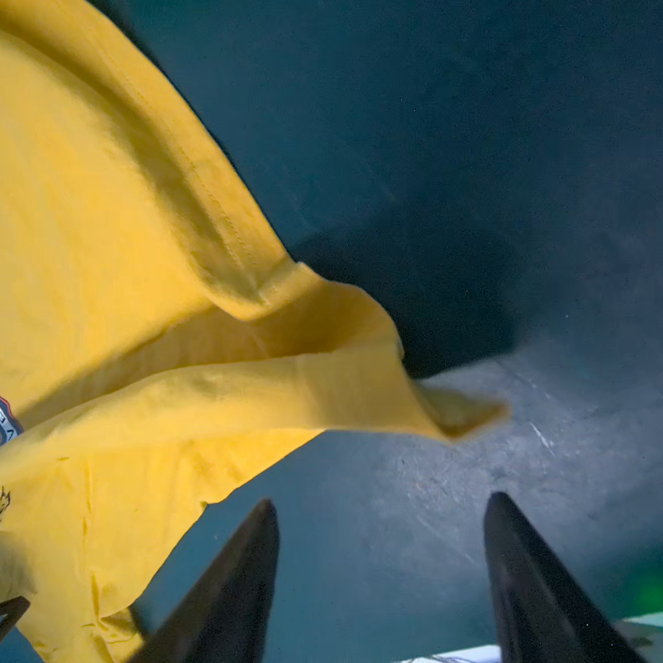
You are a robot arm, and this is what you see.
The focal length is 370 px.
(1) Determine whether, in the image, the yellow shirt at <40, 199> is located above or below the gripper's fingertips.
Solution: Above
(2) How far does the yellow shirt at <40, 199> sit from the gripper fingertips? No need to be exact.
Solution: About 25cm
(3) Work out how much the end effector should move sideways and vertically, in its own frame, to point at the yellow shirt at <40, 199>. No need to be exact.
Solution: Left 19cm, up 5cm
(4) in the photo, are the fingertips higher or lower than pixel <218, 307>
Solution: Lower
